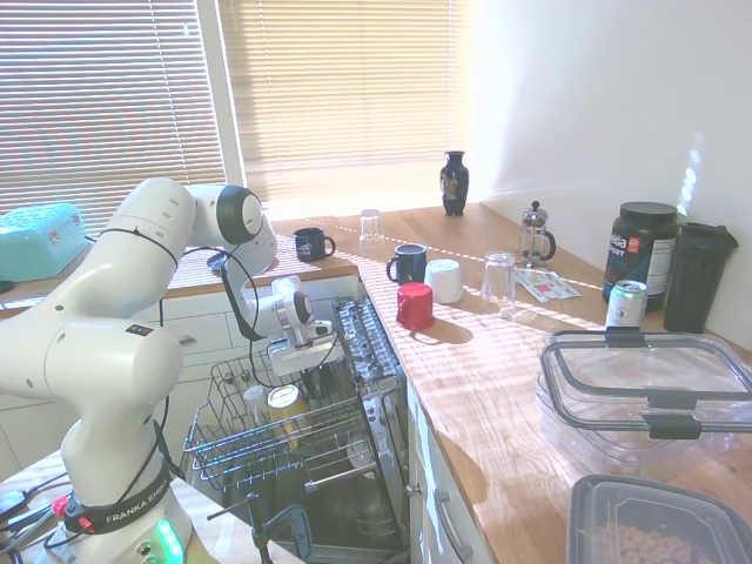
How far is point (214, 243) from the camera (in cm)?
79.6
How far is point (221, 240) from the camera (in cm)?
78.3
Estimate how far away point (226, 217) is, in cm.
75.3
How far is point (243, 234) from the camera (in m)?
0.77
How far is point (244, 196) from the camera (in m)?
0.77
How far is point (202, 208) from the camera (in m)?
0.76
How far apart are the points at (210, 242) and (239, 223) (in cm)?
7.4
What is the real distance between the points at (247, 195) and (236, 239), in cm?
7.5
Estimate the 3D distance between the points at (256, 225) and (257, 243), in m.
0.14
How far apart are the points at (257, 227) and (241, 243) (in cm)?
4.0
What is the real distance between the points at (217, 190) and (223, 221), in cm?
5.9
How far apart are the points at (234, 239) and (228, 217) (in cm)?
4.0
